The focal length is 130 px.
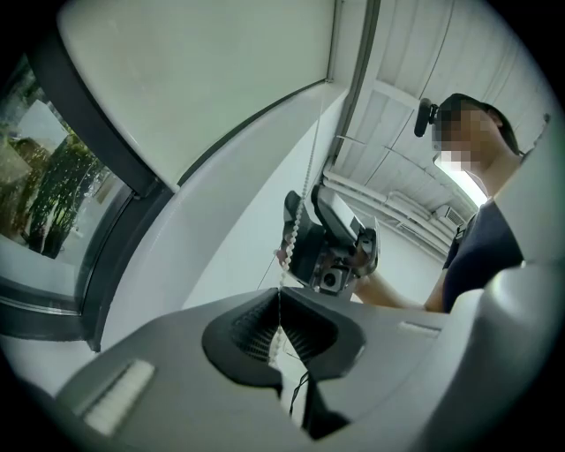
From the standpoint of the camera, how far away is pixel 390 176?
1527mm

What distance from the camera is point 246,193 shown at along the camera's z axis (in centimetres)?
30.6

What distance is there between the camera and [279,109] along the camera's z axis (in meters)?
0.500

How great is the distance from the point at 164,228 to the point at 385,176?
235.8 cm

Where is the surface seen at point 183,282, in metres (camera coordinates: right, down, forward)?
(-0.199, 0.123, 0.229)

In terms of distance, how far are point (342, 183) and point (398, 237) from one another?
145.6cm

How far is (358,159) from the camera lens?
1.625 m

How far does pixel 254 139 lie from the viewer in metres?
0.399

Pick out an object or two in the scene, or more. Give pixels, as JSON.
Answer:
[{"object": "bead chain", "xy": [297, 220]}]

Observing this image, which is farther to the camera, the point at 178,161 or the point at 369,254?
the point at 178,161

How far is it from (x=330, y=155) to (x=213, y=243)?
2.105 meters

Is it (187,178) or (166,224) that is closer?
(166,224)

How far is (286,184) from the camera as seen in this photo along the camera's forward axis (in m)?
0.472

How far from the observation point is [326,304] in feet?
0.238

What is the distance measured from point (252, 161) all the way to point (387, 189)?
2.269 metres

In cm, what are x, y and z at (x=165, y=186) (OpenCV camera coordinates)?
(-30.8, -10.1, 29.1)

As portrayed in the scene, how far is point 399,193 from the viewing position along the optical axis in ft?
5.216

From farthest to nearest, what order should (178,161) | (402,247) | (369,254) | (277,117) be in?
(402,247) > (277,117) > (178,161) > (369,254)
